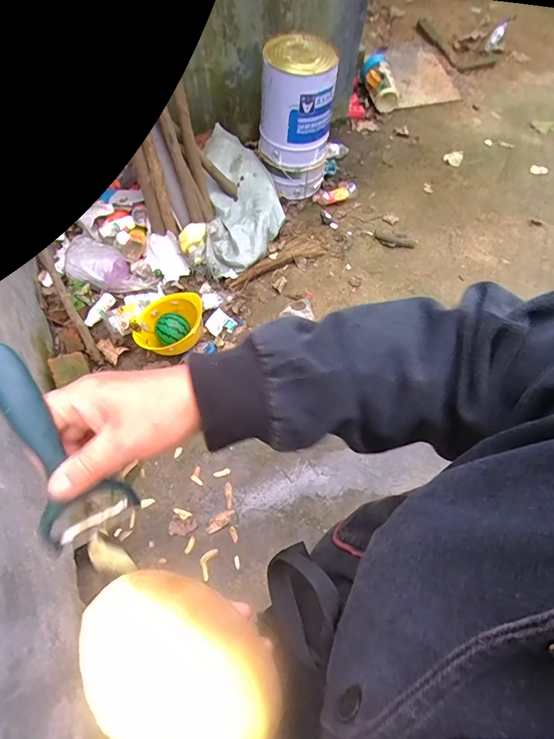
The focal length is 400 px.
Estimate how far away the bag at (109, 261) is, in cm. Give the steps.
Edge pixels: (66, 249), (156, 285)
Actual span ≈ 36.3 cm
Apparent span = √((156 - 66)² + (285 - 249)²) = 97 px
Distance from the camera = focal length × actual span / apparent span = 400 × 36.3 / 97 = 149.7 cm
